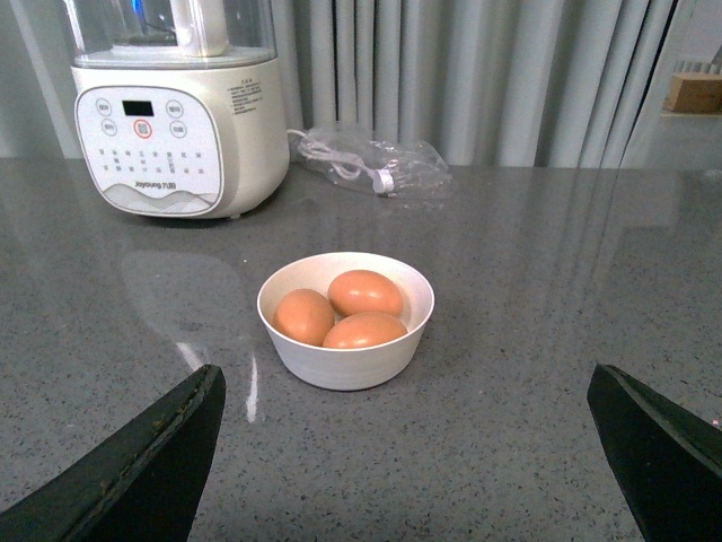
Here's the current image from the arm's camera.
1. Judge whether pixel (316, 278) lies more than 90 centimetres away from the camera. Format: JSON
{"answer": false}
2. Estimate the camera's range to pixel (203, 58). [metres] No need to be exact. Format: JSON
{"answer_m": 0.44}
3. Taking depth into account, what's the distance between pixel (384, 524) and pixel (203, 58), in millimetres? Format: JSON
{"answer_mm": 432}
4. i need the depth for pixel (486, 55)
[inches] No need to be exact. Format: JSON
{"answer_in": 26}
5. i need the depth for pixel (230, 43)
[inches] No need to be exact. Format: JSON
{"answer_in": 21}
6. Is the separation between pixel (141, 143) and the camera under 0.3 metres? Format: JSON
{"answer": false}
